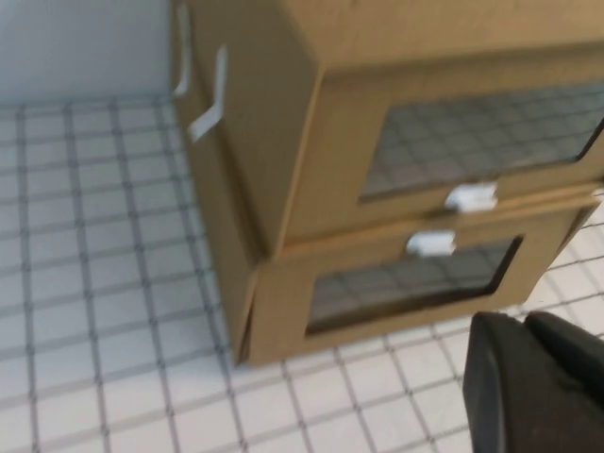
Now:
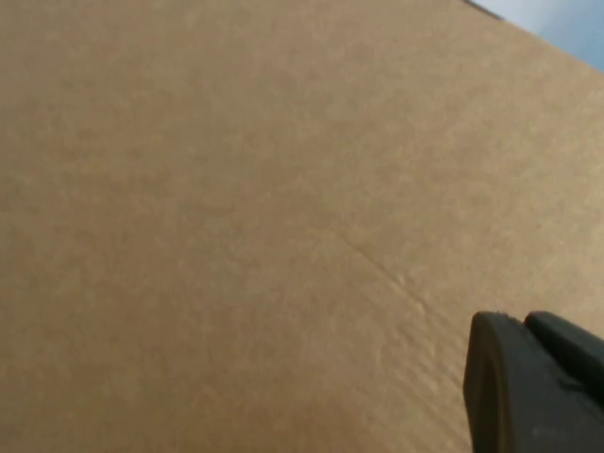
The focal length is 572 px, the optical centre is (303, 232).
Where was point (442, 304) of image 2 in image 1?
out of view
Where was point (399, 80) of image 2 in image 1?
out of view
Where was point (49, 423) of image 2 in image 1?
out of view
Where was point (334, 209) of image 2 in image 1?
out of view
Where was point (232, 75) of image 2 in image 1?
out of view
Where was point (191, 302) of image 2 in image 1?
out of view
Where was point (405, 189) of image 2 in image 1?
out of view
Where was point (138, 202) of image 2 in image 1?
out of view
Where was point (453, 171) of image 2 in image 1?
out of view
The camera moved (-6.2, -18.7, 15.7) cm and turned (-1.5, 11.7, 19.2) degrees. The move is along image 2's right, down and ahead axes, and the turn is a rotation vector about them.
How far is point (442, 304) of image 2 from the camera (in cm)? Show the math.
Match in image 1: out of view, so can't triangulate
Depth: about 17.9 cm
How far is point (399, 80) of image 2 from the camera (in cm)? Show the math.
Match in image 1: out of view, so can't triangulate
Depth: about 25.4 cm
